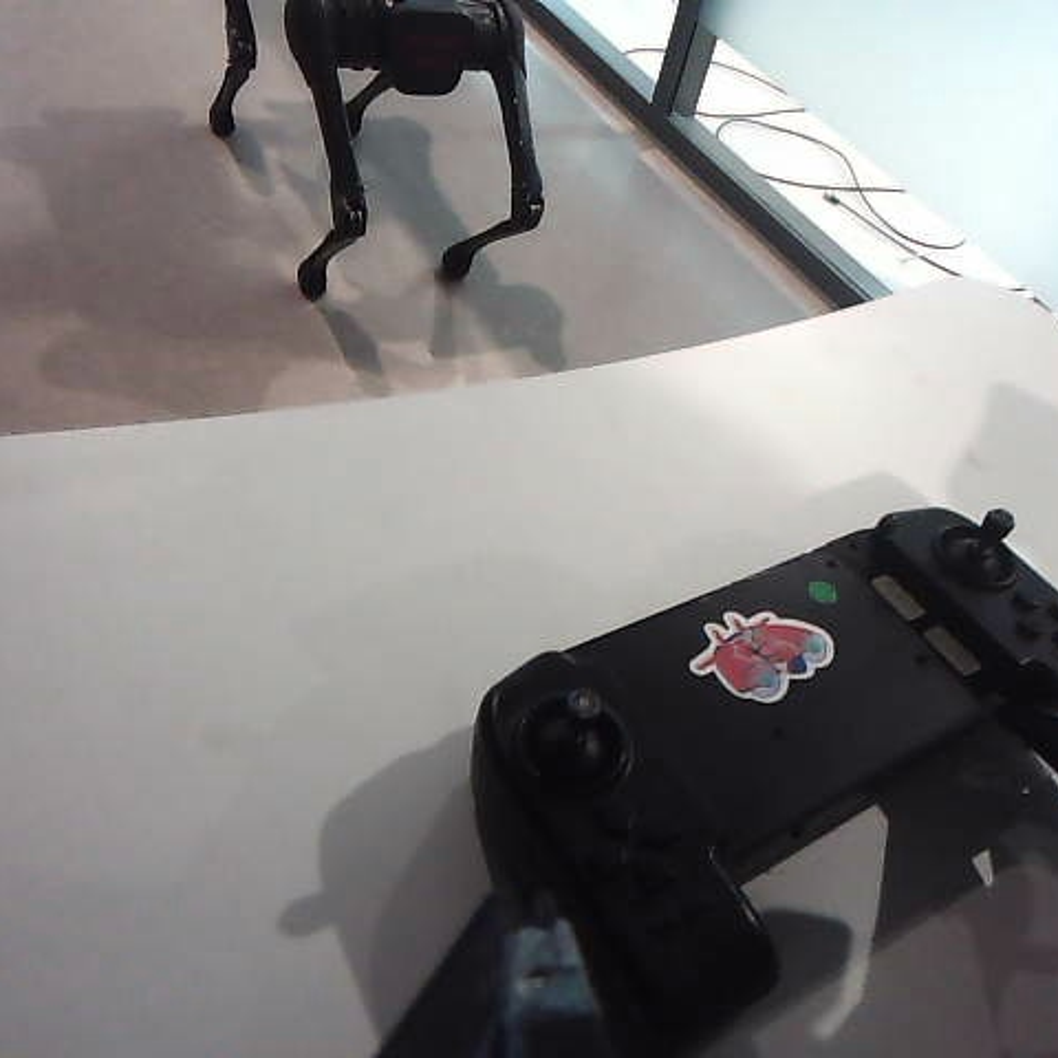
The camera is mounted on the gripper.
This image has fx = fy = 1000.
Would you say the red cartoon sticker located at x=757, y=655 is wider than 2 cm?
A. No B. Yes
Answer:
B
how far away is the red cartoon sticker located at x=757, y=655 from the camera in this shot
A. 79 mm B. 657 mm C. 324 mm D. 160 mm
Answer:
C
